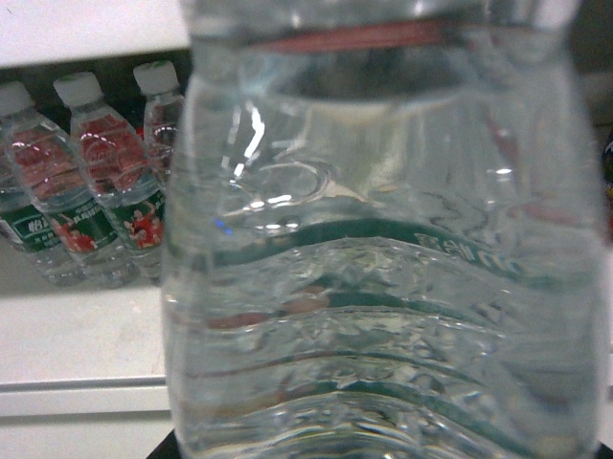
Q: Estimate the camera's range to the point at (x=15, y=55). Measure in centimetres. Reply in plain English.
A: The range from the camera to the point at (x=15, y=55) is 15.9 centimetres.
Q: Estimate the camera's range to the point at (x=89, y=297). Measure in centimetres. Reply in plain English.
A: The range from the camera to the point at (x=89, y=297) is 43.2 centimetres.
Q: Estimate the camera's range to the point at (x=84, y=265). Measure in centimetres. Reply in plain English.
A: The range from the camera to the point at (x=84, y=265) is 40.8 centimetres.
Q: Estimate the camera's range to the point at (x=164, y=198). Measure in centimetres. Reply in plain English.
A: The range from the camera to the point at (x=164, y=198) is 36.7 centimetres.
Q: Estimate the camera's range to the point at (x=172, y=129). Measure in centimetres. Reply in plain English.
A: The range from the camera to the point at (x=172, y=129) is 32.1 centimetres.
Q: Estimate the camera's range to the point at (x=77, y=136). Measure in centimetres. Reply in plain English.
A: The range from the camera to the point at (x=77, y=136) is 32.5 centimetres.
